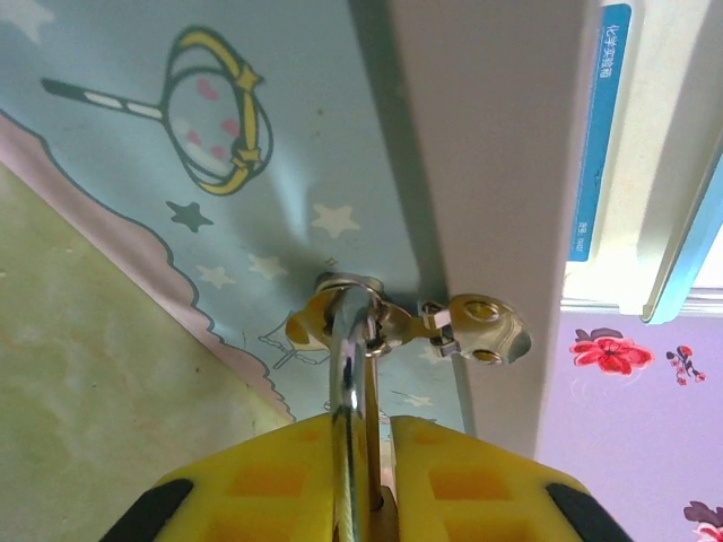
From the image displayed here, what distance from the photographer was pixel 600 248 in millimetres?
314

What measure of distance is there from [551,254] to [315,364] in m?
0.06

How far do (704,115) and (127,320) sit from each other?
0.27m

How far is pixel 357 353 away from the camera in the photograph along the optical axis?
7.2 cm

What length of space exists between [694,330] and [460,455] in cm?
84.0

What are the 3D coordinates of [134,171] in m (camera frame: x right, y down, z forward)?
(-0.032, -0.014, 0.063)

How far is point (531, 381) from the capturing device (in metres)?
0.09

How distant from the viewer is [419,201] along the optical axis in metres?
0.06

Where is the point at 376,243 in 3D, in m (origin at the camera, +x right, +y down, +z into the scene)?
(0.002, -0.004, 0.066)

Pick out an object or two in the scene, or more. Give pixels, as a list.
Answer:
- ring [350, 384]

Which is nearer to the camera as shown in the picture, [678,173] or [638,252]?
[678,173]

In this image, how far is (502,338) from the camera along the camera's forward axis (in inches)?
3.00

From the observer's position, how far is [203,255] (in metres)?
0.08

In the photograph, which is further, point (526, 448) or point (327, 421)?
point (526, 448)

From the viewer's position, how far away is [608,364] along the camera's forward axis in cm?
72.2

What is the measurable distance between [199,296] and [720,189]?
27.6 centimetres

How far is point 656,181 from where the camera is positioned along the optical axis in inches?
10.12

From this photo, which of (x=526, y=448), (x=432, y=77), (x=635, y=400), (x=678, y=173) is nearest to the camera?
(x=432, y=77)
